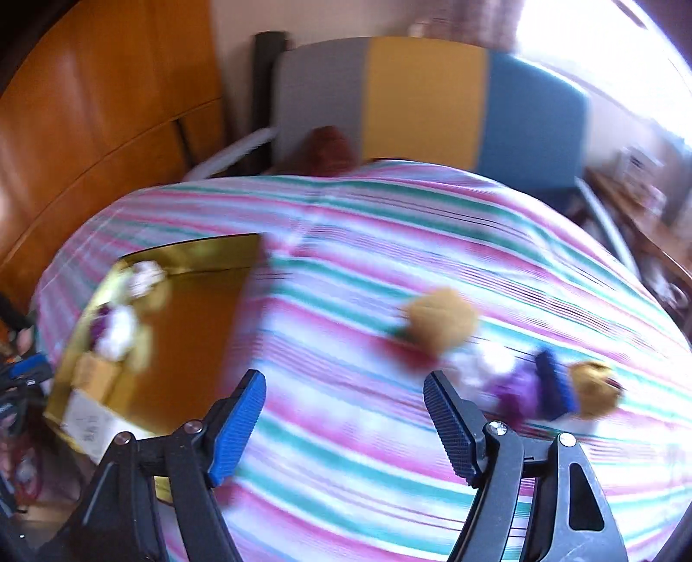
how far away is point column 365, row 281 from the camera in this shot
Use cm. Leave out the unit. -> 30.2
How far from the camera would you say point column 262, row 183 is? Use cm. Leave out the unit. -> 46.2
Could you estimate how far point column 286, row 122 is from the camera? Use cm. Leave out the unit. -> 82.9
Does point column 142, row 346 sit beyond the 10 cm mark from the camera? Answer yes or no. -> yes
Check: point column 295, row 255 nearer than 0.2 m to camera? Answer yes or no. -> no
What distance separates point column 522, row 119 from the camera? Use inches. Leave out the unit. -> 20.4
